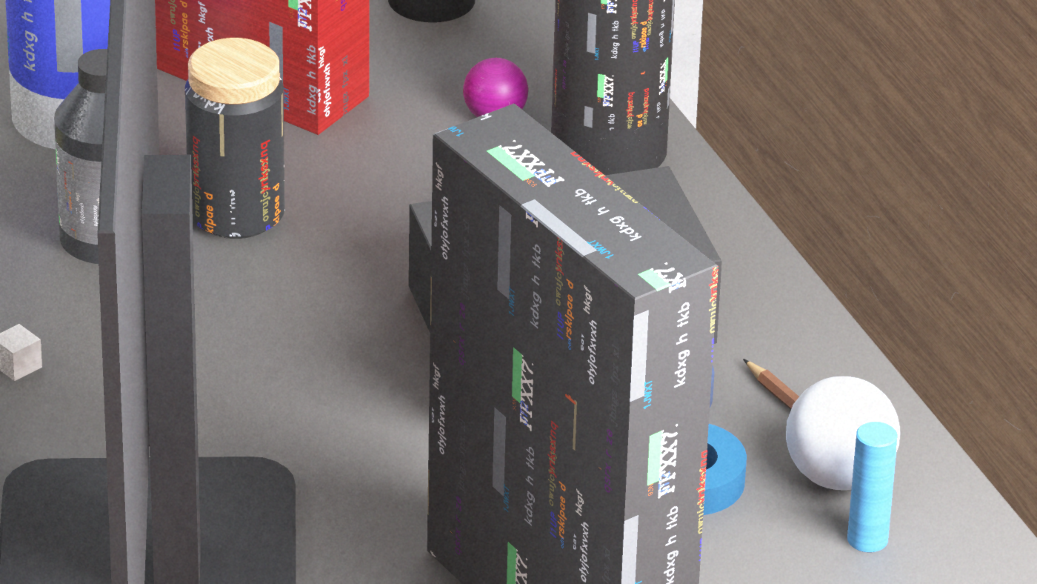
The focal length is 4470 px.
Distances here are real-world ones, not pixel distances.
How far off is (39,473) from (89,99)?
10.29 inches

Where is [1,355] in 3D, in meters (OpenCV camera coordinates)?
(-0.312, 0.038, 2.696)

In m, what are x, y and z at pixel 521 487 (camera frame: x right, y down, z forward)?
(0.001, 0.107, 2.454)

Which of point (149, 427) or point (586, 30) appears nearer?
point (149, 427)

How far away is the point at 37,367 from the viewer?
8.875 feet

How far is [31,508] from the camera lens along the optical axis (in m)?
2.58

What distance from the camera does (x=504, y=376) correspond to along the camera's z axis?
7.962ft

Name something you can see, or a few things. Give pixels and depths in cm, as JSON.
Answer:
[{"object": "ball", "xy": [834, 427], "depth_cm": 258.7}]

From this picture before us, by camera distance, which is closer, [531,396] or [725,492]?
[531,396]

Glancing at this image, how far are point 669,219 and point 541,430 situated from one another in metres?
0.36

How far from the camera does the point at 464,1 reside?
3.03 m

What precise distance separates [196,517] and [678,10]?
1928 millimetres

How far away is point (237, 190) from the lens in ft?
9.16

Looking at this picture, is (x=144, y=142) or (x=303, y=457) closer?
(x=144, y=142)

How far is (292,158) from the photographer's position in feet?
9.49

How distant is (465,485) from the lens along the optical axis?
2507 mm

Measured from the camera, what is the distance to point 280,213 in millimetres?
2825

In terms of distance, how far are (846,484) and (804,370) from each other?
13.6 centimetres
